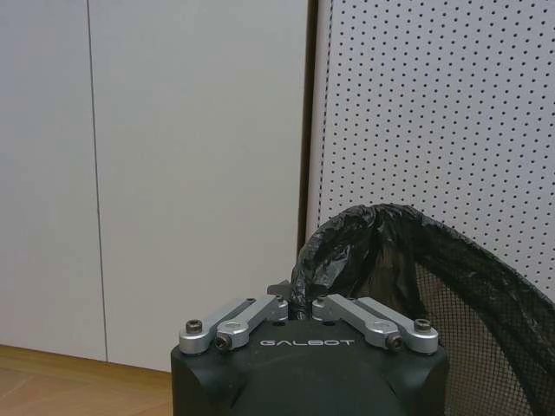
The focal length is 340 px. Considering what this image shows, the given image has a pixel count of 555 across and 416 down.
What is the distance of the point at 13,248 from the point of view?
0.72m

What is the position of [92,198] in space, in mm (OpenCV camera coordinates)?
(-370, -28, 671)

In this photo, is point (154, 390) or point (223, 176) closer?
point (223, 176)

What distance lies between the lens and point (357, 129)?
561 mm

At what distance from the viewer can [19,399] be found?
2.360 ft

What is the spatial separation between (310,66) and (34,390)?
2.915ft

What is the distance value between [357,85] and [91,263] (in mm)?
619

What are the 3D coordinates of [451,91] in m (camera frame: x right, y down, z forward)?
(0.267, -0.187, 0.525)

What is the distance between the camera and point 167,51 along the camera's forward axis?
23.40 inches

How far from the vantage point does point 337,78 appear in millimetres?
556

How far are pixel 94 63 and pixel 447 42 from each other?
60.7 centimetres

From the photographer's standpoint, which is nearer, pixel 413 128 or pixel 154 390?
pixel 413 128

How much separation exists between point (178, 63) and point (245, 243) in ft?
1.11

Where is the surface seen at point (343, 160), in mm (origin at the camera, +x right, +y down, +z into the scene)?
(108, -86, 573)

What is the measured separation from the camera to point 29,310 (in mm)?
744

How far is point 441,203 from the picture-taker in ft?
1.80

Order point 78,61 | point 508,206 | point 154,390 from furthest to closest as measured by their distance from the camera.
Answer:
point 154,390, point 78,61, point 508,206

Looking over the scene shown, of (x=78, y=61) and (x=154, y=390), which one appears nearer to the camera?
(x=78, y=61)

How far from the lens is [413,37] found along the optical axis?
0.53 metres

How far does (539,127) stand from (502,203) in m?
0.12

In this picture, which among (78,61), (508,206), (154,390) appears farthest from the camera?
(154,390)

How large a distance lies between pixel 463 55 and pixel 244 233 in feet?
1.50

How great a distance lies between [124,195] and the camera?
65.7cm
